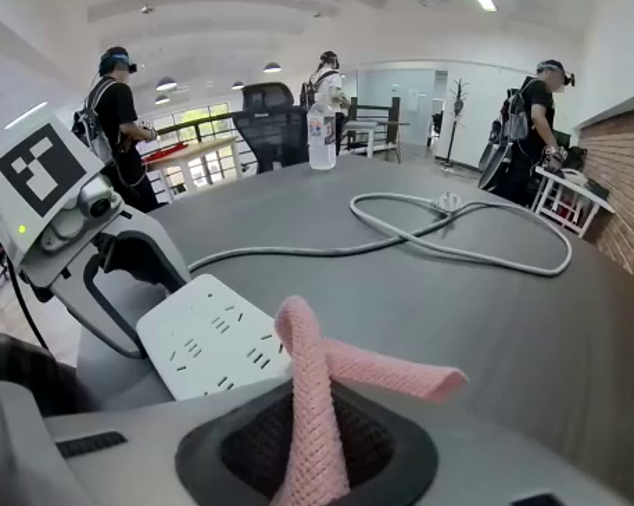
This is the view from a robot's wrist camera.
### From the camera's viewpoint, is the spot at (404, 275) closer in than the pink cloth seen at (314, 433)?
No

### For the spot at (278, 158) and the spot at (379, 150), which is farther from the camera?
The farther one is the spot at (379, 150).

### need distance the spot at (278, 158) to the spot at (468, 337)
1532 mm or so.

